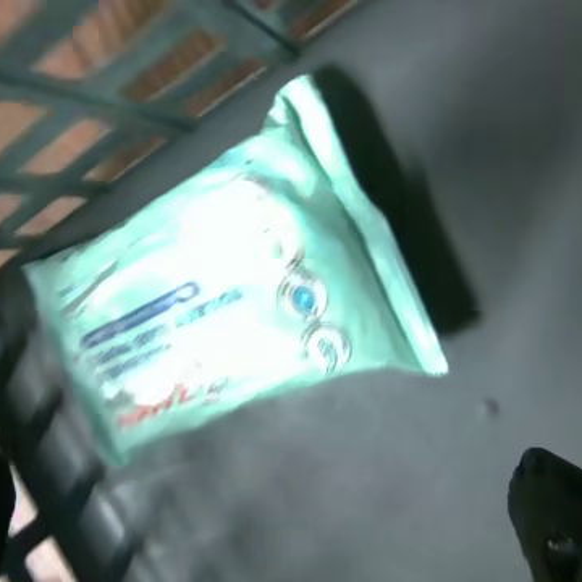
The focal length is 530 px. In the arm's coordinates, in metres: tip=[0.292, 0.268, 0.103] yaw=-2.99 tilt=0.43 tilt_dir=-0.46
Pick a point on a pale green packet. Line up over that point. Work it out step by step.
Pale green packet: at (228, 316)
Spot straight below the gripper: (325, 372)
Offset right in the image ≈ -0.028 m
Offset up in the image ≈ 0.013 m
Image right, in the arm's axes = (cos(yaw), sin(yaw)) = (cos(-2.99), sin(-2.99)) = (-0.989, -0.151)
Image up, in the arm's axes = (-sin(yaw), cos(yaw)) = (0.151, -0.989)
Move = offset right × image right + offset up × image up = -0.028 × (-0.989, -0.151) + 0.013 × (0.151, -0.989) = (0.030, -0.009) m
New position = tip + move = (0.292, 0.268) + (0.030, -0.009) = (0.322, 0.259) m
Distance to move = √(0.030² + (-0.009)²) = 0.031 m
Lined up already (within 0.02 m)? 0.031 ≥ 0.02, so no
